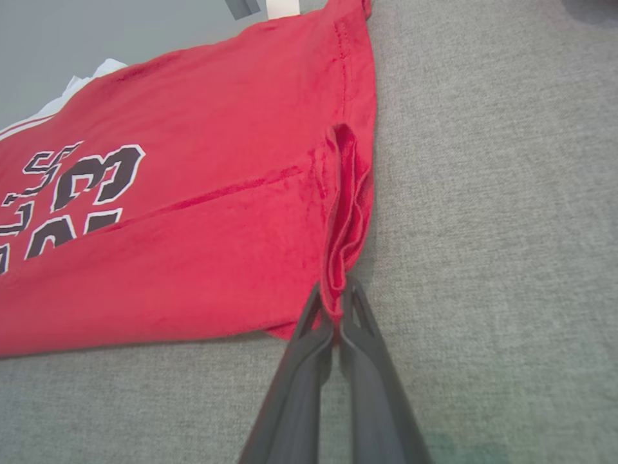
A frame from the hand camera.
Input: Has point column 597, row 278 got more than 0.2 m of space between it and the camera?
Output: No.
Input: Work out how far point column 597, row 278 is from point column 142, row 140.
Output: 23.8 cm.
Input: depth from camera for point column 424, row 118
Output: 14.8 cm.
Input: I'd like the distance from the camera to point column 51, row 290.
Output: 16.2 cm.
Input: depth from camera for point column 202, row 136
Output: 19.1 cm.
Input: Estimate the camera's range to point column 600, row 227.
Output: 9.7 cm.
